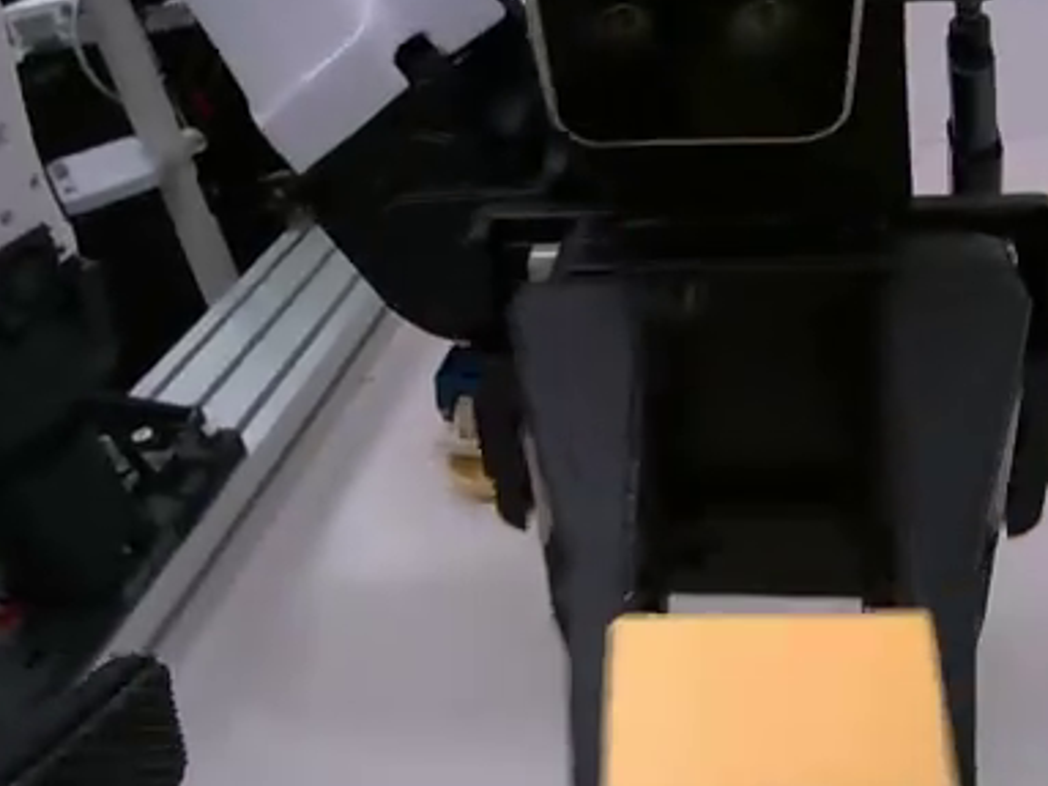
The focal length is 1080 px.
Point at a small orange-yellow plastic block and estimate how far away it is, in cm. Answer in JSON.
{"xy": [781, 746], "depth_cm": 9.9}
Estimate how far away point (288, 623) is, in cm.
49.2
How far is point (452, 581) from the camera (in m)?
0.50
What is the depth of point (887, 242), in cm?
16.7
